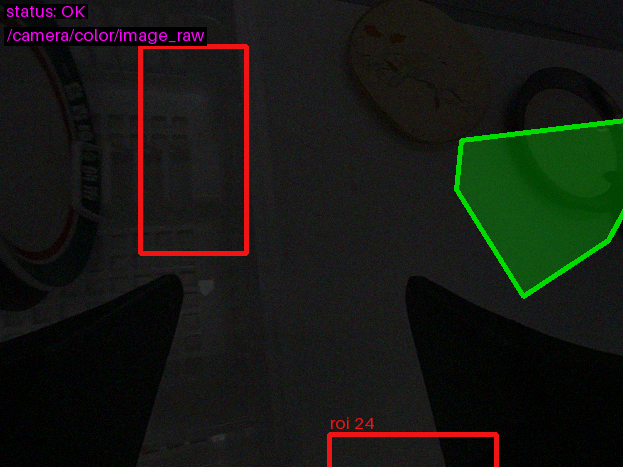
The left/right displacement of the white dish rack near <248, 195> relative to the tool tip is 3.4 centimetres to the left.
